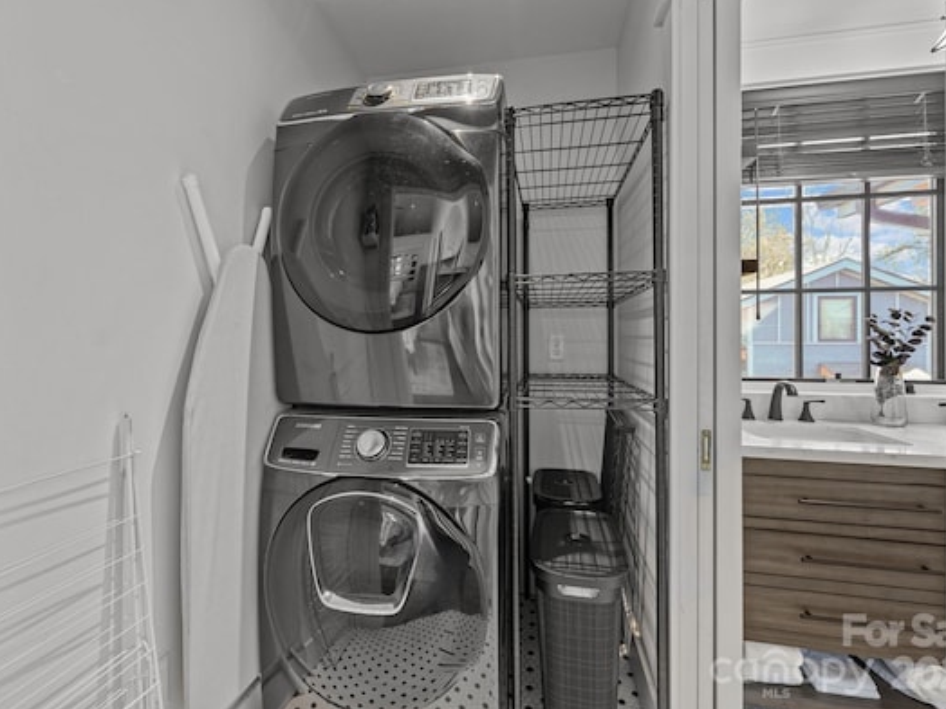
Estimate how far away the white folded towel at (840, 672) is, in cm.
172.5
